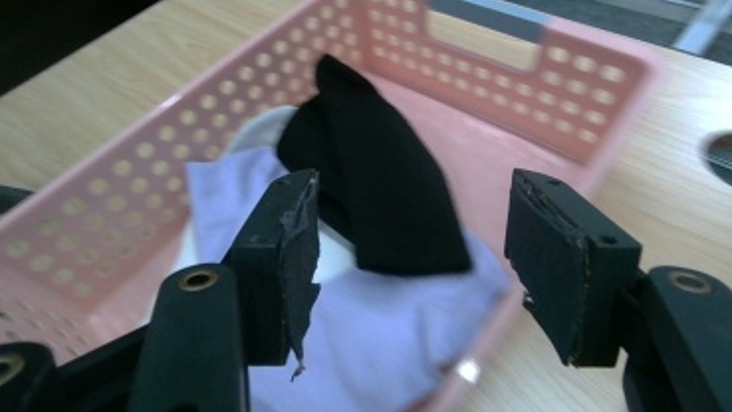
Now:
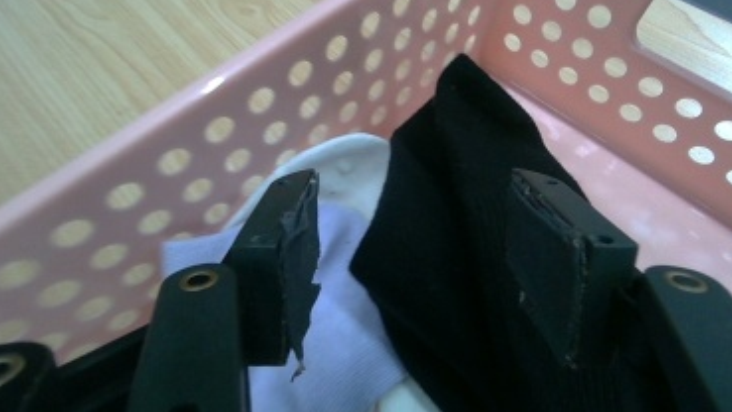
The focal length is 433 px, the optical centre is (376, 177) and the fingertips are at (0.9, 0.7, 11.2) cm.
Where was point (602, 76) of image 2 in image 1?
[423, 59]
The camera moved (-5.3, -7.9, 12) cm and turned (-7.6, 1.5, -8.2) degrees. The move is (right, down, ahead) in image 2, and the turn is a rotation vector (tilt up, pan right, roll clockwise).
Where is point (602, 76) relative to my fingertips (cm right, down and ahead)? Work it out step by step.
Match in image 1: (423, 59)
Lens distortion: small
With the camera's turn undone = (423, 59) rotated by (7.6, -1.5, 8.2) degrees = (435, 3)
Disparity in x = 435 - 602 = -167 px
Pixels from centre = 435 - 376 = 59 px
Depth = (focal length × move right - pixels from centre × move ahead) / disparity = (433 × (-5.3) - 59 × 12) / (-167) = (-2294.9 - 708) / (-167) = -3002.9 / (-167) = 18.0 cm
Right of the camera = (x - centre x) × depth / focal length = (602 - 376) × 18.0 / 433 = 9.4 cm
Down from the camera = (y - centre y) × depth / focal length = (76 - 177) × 18.0 / 433 = -4.2 cm
Offset = (right, down, depth) - fingertips = (9.4, -4.2, 18.0) - (0.9, 0.7, 11.2) = (8.5, -4.9, 6.8) cm
Between the fingers? no
